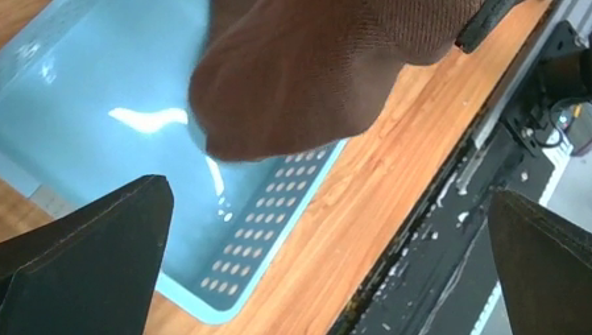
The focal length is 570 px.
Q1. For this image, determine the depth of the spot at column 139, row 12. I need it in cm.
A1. Estimated at 44.6 cm.

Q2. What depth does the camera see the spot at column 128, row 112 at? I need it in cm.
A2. Around 43.6 cm.

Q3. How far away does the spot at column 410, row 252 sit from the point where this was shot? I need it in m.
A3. I'd estimate 0.560 m.

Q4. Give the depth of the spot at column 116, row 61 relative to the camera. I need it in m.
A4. 0.435 m.

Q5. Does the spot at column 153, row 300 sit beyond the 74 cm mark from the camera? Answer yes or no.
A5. no

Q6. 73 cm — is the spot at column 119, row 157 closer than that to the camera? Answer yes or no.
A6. yes

